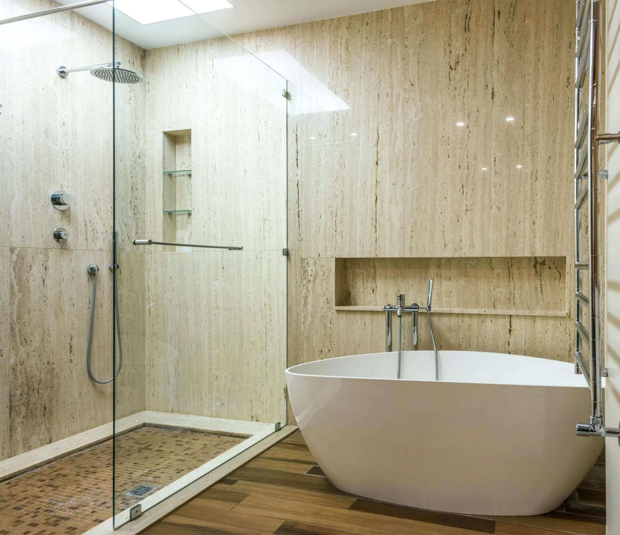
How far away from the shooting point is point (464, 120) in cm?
332

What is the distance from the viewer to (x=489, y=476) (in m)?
2.27

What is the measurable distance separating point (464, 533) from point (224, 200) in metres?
1.98

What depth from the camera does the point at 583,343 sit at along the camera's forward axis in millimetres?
3152

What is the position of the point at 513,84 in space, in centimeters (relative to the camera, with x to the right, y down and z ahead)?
(122, -110, 322)

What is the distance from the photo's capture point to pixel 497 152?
128 inches

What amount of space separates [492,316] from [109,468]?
2.38 meters

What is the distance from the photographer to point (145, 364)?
2383 mm

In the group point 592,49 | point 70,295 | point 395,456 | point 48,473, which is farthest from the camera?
point 70,295

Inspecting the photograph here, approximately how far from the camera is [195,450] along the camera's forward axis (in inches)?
107

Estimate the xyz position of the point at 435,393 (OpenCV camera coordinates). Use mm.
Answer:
(527, 529, 2254)

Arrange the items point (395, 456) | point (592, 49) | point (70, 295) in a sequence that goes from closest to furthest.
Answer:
point (592, 49)
point (395, 456)
point (70, 295)

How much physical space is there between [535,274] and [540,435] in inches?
54.4

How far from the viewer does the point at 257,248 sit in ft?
10.9

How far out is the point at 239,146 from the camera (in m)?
3.13

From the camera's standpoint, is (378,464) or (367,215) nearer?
(378,464)

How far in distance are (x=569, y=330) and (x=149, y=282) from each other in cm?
239

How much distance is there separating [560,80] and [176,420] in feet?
9.29

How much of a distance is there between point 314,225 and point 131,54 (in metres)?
1.71

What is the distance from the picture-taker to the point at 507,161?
324cm

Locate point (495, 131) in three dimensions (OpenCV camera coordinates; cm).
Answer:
(113, -83, 326)

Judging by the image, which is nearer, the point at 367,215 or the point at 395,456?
the point at 395,456

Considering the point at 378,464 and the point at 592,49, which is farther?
the point at 378,464
